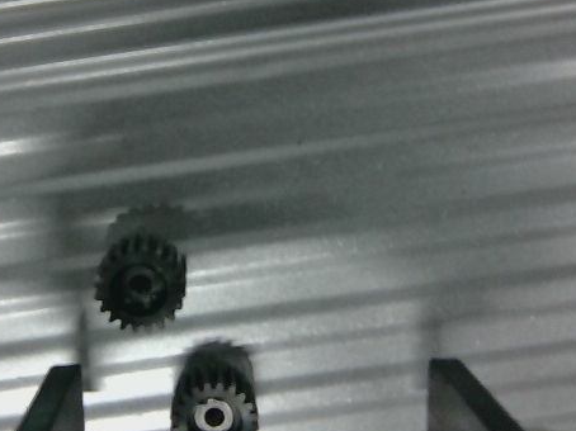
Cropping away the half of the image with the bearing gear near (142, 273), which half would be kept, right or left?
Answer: right
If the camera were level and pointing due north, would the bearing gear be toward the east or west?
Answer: west
